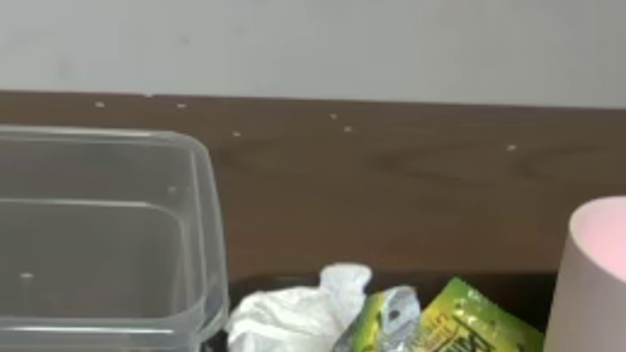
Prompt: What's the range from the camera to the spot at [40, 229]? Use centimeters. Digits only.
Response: 33.2

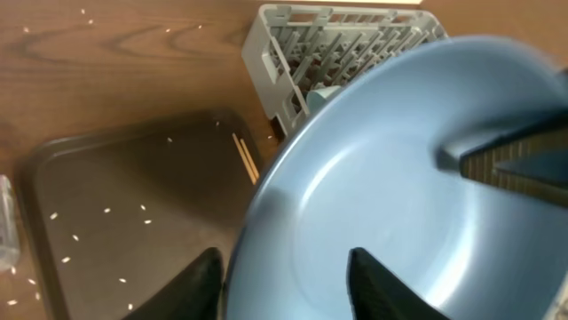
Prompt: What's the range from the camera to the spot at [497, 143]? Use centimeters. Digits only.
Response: 15.1

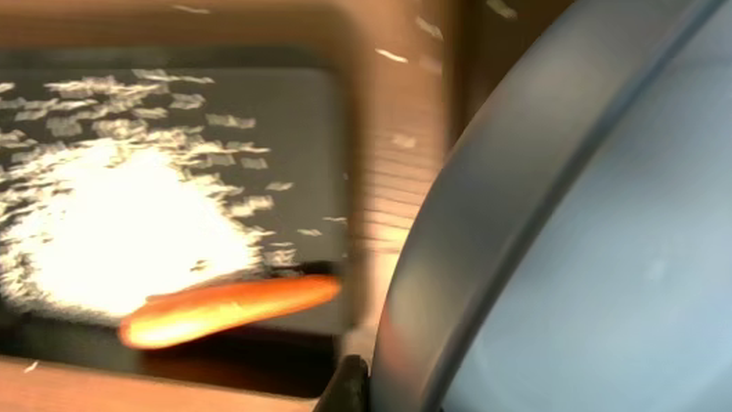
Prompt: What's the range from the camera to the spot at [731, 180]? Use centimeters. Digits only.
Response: 12.1

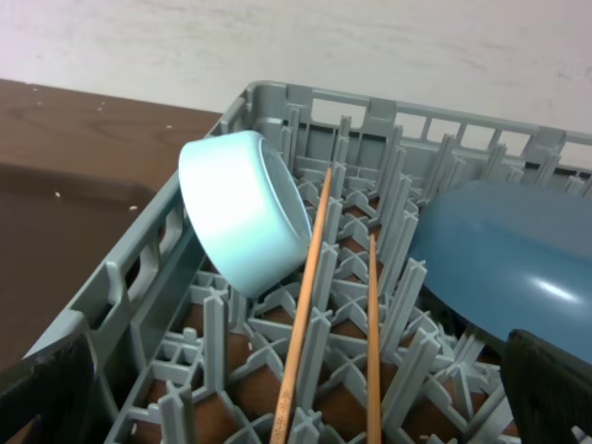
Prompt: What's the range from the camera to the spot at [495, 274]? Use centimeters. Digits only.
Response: 22.8

